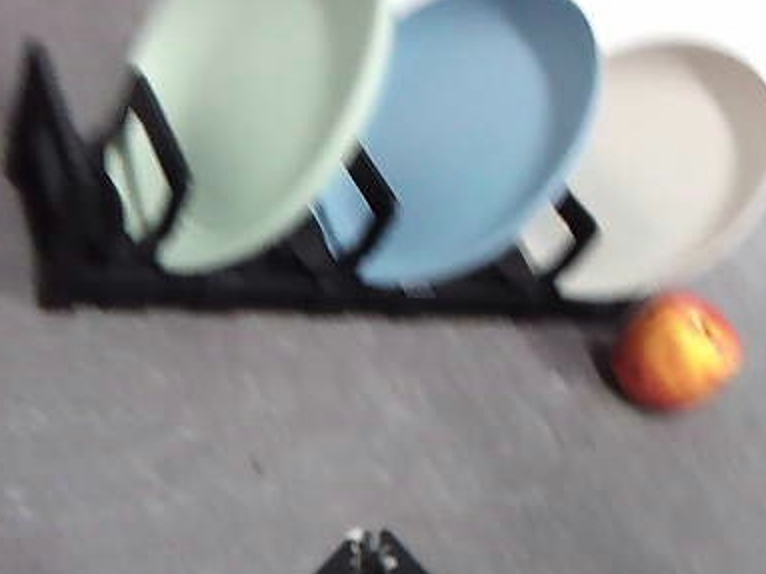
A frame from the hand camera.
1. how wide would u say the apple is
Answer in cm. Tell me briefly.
Approximately 7.4 centimetres.
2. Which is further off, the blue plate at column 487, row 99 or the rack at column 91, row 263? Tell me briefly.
The blue plate is the more distant one.
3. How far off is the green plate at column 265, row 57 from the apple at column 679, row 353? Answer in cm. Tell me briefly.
Just about 29.1 centimetres.
